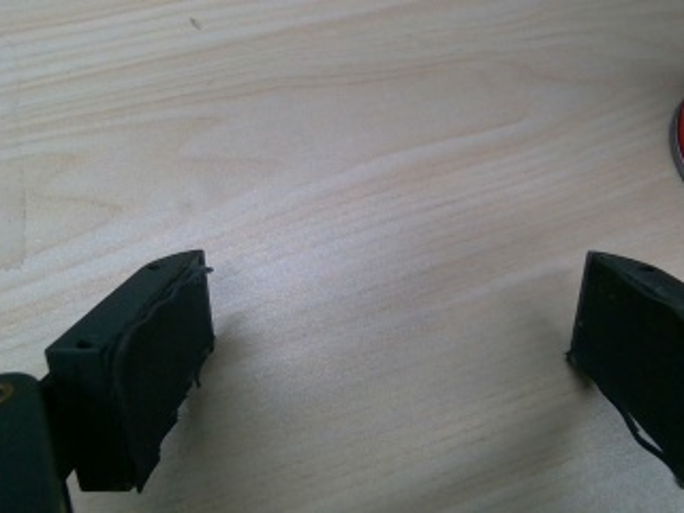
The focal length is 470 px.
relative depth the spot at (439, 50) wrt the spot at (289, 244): 32 millimeters
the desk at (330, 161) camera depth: 128 millimeters
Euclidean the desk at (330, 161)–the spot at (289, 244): 28 millimeters
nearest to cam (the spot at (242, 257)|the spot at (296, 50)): the spot at (242, 257)
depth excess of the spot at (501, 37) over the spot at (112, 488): 87 millimeters
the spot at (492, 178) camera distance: 124 millimeters
